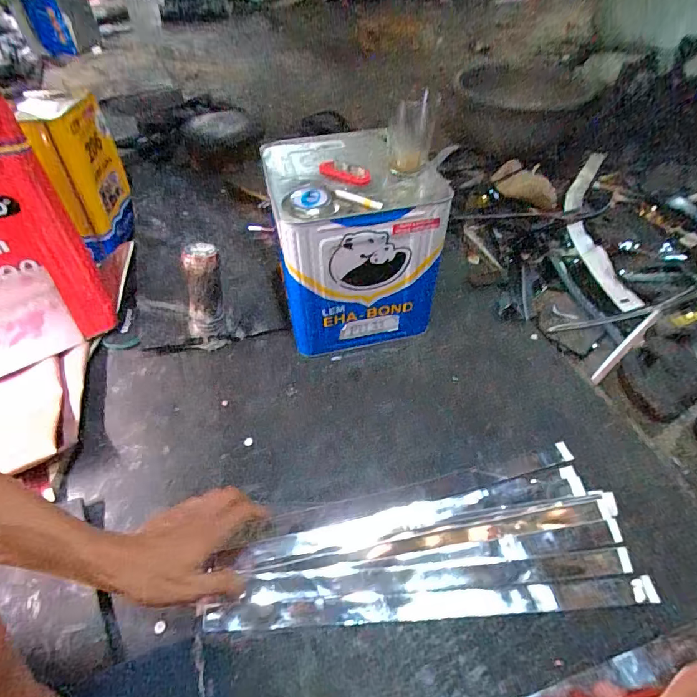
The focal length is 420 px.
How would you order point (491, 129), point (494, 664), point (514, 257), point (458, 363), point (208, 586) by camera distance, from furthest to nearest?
point (491, 129) > point (514, 257) > point (458, 363) > point (494, 664) > point (208, 586)

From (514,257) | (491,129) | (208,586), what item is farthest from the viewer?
(491,129)

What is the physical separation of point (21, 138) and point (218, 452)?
1.532 ft

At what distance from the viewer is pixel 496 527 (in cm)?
52.2

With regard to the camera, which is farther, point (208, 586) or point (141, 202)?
point (141, 202)

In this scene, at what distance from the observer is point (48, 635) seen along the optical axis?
0.45m

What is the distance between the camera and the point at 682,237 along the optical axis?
88.5cm

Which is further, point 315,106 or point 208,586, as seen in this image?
point 315,106

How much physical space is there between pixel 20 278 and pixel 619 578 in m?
0.87

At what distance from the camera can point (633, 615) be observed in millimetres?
459

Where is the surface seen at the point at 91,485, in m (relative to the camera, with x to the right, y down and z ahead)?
(-0.341, 0.183, 0.553)

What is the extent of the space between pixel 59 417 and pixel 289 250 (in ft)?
1.33

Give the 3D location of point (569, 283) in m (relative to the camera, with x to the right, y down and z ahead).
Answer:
(0.433, -0.128, 0.814)

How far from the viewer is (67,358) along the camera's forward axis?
0.67 meters

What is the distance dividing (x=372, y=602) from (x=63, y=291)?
2.027 feet

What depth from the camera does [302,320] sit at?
0.64 m

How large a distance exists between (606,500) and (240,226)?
874mm

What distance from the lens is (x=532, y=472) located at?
1.847 feet

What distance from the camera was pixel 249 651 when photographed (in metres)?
0.45

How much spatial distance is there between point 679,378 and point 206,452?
0.74 metres

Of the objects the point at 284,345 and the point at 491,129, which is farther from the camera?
the point at 491,129

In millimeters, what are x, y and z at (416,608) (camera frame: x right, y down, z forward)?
(79, 300, 481)

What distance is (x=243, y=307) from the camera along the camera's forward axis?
76.5cm
